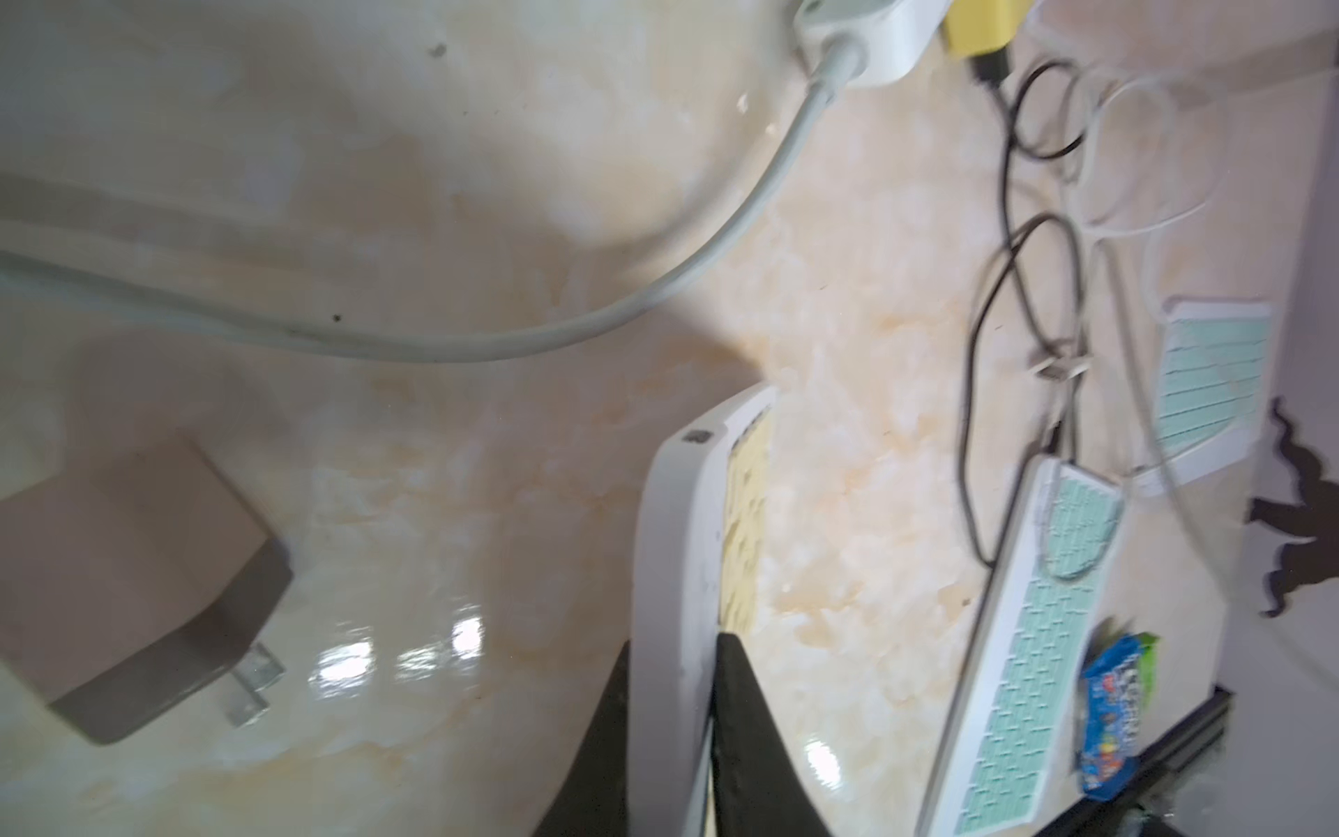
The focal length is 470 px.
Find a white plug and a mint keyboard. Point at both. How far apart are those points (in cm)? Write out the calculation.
White plug: pixel (890, 27), depth: about 15.0 cm
Mint keyboard: pixel (1215, 350), depth: about 42.1 cm
Difference across the image: about 42.5 cm
Depth difference = 42.1 - 15.0 = 27.1 cm
Distance = sqrt(difference across the image^2 + depth difference^2) = sqrt(42.5^2 + 27.1^2) = 50.4 cm
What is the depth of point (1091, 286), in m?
0.309
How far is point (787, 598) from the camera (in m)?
0.214
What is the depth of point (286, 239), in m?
0.119
